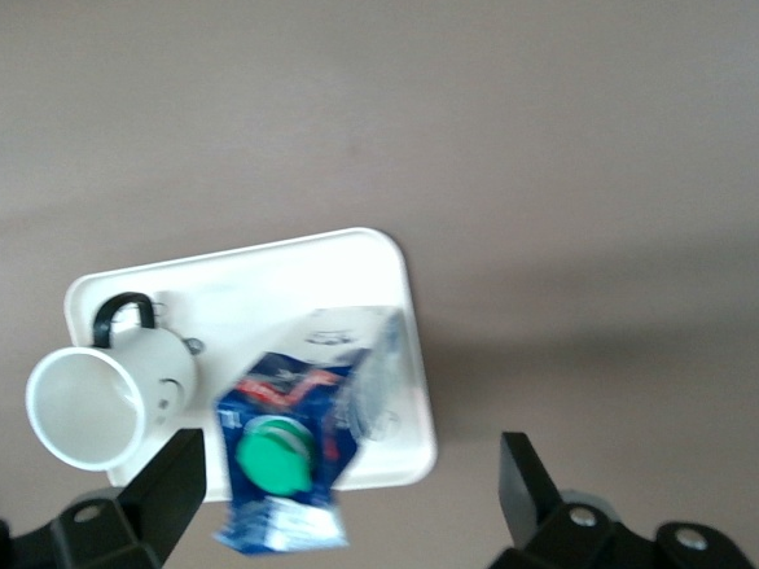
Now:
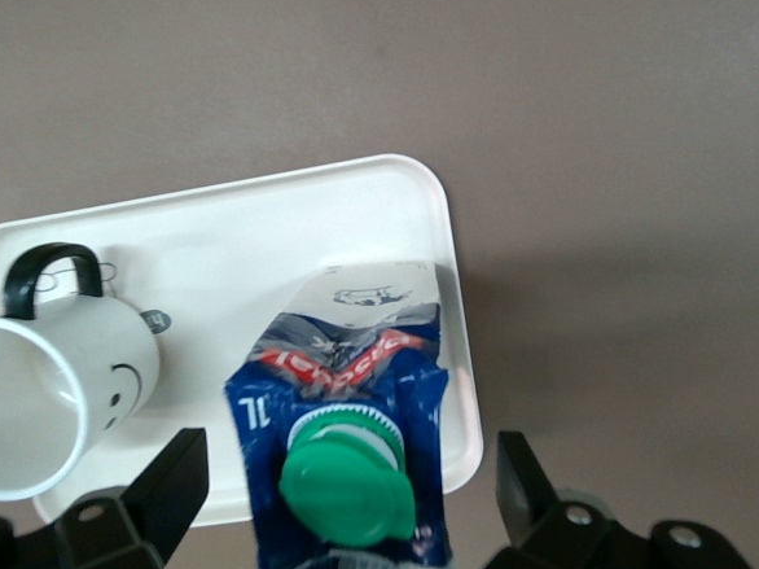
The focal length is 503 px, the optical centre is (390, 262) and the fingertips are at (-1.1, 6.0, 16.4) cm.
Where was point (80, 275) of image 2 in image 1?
[142, 312]
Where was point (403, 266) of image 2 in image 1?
[367, 311]
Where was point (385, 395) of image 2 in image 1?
[303, 412]
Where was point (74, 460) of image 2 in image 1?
[137, 446]
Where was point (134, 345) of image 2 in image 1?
[177, 364]
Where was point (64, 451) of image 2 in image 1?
[127, 439]
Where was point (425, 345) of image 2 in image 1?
[339, 381]
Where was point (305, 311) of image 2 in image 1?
[280, 350]
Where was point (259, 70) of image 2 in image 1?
[265, 165]
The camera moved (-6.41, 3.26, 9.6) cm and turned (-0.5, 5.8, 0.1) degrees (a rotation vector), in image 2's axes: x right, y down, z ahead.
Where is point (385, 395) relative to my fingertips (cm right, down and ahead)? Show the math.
Same point in image 1: (303, 412)
Lens distortion: small
Without the rotation = (303, 412) rotated by (0.5, -5.8, -0.1) degrees = (250, 411)
Disparity in x = 250 - 385 = -135 px
Pixels from centre = 250 - 390 = -140 px
Depth = (focal length * move right - pixels from centre * move ahead) / disparity = (503 * (-6.41) - (-140) * 9.6) / (-135) = (-3224.23 - (-1344)) / (-135) = -1880.23 / (-135) = 13.9 cm
Right of the camera = (x - centre x) * depth / focal length = (385 - 390) * 13.9 / 503 = -0.1 cm
Down from the camera = (y - centre y) * depth / focal length = (395 - 262) * 13.9 / 503 = 3.7 cm
From the fingertips = (right, down, depth) - fingertips = (-0.1, 3.7, 13.9) - (-1.1, 6.0, 16.4) = (1.0, -2.3, -2.5) cm
Between the fingers? no
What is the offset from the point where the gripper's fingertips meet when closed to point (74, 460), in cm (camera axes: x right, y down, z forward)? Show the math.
Same point in image 1: (137, 446)
Lens distortion: small
Without the rotation = (137, 446) rotated by (0.5, -5.8, -0.1) degrees = (71, 452)
Disparity in y = 452 - 460 = -8 px, too small to triangulate
Estimated depth ≈ 25.5 cm
Right of the camera ≈ -16.2 cm
Down from the camera ≈ 10.2 cm
From the fingertips = (right, down, depth) - fingertips = (-16.2, 10.2, 25.5) - (-1.1, 6.0, 16.4) = (-15.1, 4.2, 9.1) cm
Between the fingers? no
